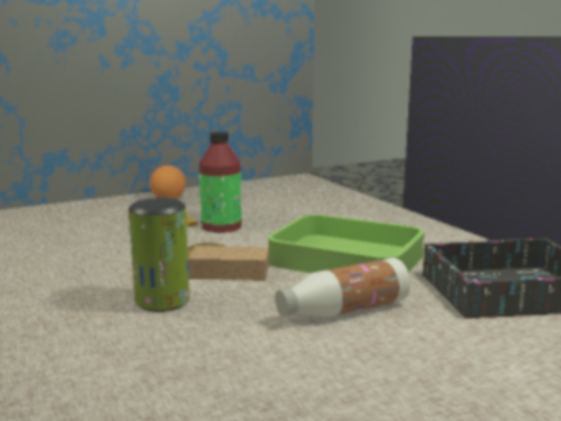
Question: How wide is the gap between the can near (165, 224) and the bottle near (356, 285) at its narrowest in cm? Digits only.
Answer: 10.9

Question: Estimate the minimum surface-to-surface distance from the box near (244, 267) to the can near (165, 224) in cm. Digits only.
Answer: 4.6

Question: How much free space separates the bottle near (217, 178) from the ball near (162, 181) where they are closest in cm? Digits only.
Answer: 14.2

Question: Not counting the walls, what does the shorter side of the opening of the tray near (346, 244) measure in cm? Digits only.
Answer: 13.7

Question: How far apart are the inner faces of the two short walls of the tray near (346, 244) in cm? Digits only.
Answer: 17.3

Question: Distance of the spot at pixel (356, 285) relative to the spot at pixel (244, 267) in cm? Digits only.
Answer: 17.1

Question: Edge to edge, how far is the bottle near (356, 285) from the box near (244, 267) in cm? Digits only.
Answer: 9.8

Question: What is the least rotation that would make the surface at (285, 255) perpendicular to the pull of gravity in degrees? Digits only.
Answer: 90

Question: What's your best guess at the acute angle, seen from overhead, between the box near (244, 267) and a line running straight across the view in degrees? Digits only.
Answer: 3

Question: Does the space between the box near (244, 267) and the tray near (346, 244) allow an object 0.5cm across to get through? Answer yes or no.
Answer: yes

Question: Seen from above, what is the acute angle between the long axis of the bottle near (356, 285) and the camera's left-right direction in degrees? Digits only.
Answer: 29

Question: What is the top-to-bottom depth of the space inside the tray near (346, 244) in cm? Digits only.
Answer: 3.1

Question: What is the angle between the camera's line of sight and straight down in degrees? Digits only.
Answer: 75

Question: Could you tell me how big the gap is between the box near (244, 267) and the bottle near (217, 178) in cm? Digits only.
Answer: 15.2

